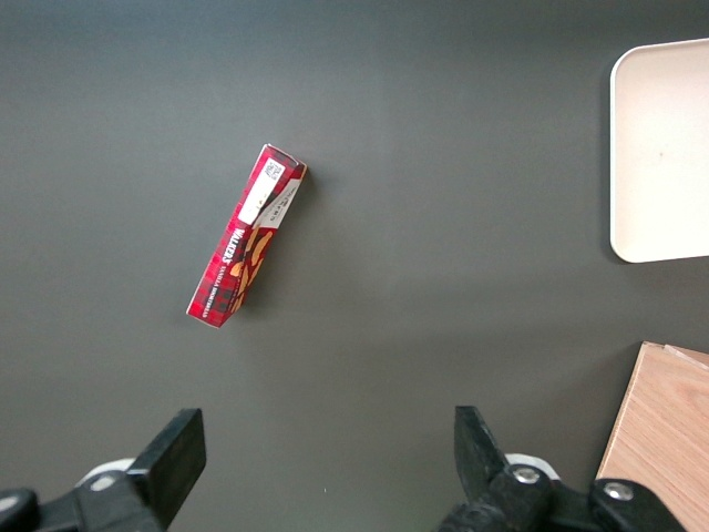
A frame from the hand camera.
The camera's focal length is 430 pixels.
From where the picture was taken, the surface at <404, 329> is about 23 in away.
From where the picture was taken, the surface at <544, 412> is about 24 in away.
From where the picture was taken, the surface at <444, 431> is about 24 in away.
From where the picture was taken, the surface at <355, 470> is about 24 in away.
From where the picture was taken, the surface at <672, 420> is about 20 in away.
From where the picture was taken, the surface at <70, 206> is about 22 in away.
